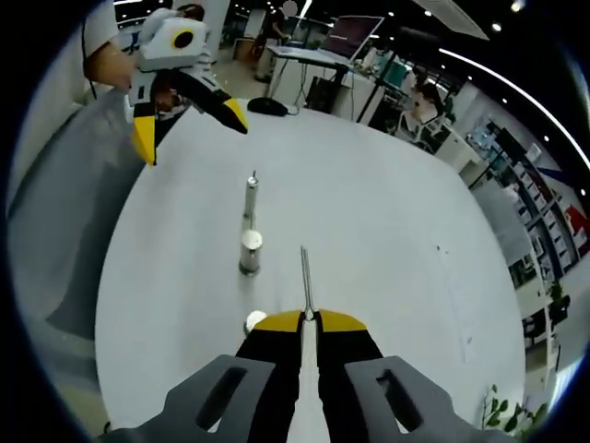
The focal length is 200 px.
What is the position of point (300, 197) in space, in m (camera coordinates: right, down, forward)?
(-0.008, -0.045, 0.309)

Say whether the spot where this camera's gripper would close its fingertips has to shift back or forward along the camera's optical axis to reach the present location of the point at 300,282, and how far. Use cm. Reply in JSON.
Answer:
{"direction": "forward", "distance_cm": 10.2}

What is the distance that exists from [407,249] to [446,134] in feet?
11.665

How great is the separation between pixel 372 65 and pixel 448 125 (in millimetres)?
2073

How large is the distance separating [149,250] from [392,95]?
2635 mm

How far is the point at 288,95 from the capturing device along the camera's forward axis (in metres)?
1.733

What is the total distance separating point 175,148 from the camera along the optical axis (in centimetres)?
29.1

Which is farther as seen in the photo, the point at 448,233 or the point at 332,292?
the point at 448,233

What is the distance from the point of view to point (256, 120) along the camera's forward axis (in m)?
0.416

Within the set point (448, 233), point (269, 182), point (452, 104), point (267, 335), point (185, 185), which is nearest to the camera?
point (267, 335)

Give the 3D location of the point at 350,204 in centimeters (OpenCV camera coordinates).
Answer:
(8.0, -3.7, 33.5)

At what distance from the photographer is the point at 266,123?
1.376 feet

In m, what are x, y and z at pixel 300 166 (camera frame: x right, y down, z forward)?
(-0.009, -0.109, 0.353)

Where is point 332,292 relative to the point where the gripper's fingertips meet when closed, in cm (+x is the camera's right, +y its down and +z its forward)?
(3.0, 2.1, 10.8)

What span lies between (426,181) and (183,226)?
2.083 ft

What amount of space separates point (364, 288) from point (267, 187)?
0.207 m

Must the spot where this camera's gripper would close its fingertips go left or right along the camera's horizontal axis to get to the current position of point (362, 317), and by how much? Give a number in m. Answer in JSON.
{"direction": "right", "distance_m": 0.070}

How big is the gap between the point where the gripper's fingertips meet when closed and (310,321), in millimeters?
90

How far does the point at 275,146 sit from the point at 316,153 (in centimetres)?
9.0

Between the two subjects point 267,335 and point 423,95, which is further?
point 423,95

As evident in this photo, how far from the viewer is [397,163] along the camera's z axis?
20.09 inches

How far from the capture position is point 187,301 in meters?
0.173

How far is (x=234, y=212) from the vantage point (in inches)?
10.04

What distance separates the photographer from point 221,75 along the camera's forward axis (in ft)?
8.672

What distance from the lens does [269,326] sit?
0.083m

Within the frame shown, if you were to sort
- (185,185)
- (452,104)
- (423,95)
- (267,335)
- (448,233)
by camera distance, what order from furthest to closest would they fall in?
1. (452,104)
2. (423,95)
3. (448,233)
4. (185,185)
5. (267,335)

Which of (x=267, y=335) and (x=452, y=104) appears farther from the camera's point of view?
(x=452, y=104)
